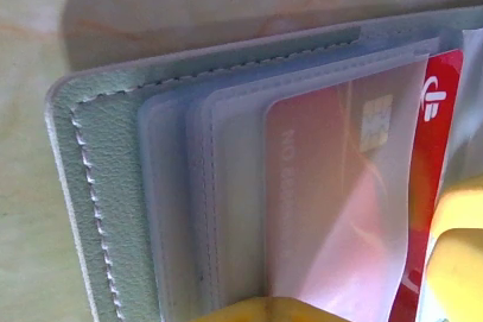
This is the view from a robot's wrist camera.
* **move to the card holder near 93,105 in tool frame (centimeters; positive means right and down and forward):** -2.5, -4.5, -0.8
